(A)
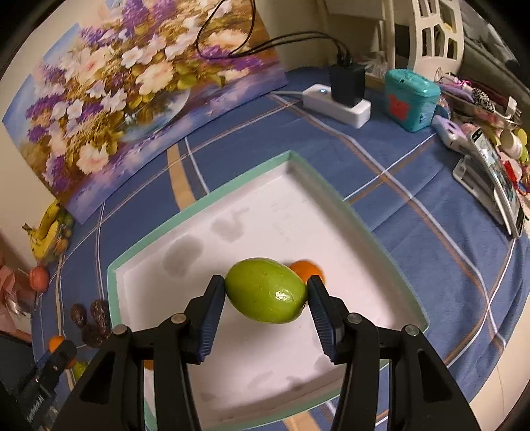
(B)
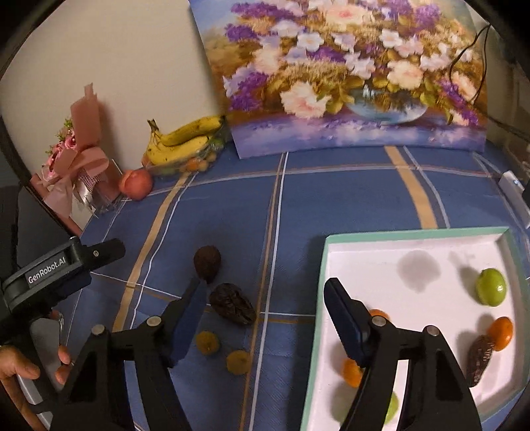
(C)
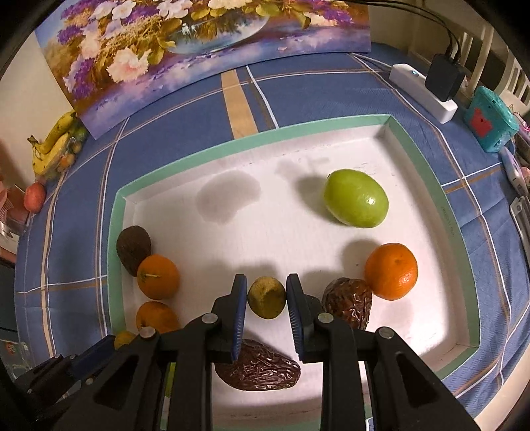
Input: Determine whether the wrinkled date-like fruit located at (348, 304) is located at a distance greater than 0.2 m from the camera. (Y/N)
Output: N
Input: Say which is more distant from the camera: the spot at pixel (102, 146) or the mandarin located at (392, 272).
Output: the spot at pixel (102, 146)
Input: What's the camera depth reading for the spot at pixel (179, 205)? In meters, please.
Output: 0.181 m
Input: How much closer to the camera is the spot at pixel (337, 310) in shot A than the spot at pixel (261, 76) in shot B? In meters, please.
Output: 0.203 m
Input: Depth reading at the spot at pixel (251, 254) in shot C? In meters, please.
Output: 0.155 m
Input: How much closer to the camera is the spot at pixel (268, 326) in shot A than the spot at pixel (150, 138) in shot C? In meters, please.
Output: 0.057 m
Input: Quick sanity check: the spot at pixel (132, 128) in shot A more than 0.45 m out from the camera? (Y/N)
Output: N
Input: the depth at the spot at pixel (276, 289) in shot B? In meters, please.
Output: 0.215 m
